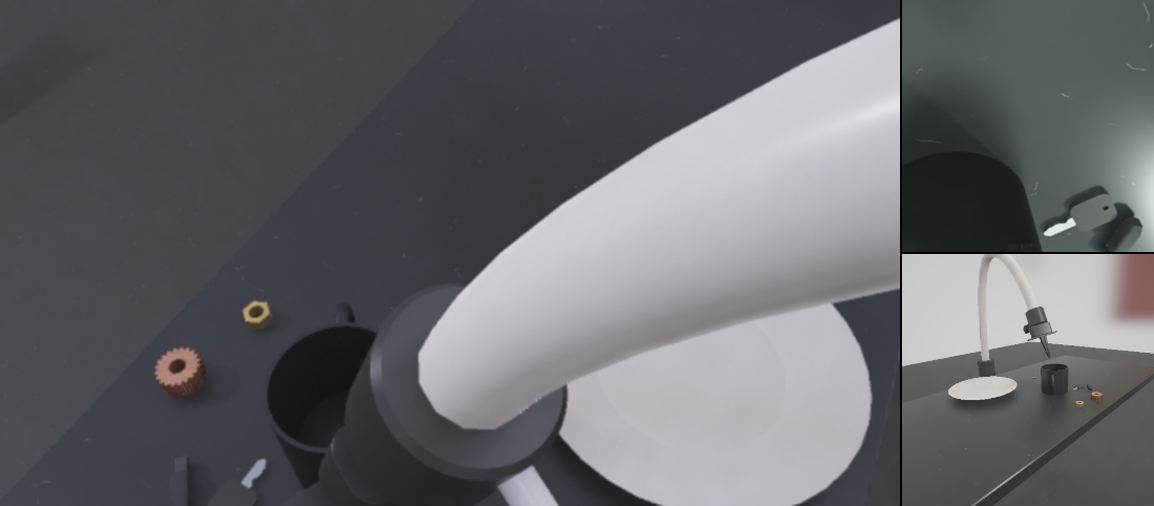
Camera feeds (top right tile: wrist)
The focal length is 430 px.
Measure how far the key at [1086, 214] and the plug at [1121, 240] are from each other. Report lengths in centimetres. 3.4 centimetres.
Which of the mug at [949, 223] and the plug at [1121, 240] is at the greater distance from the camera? The plug.
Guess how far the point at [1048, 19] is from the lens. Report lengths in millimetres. 201 millimetres.
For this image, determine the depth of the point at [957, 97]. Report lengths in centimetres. 21.5 centimetres.
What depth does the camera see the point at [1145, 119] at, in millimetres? 247 millimetres.
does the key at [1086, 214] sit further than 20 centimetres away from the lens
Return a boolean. True
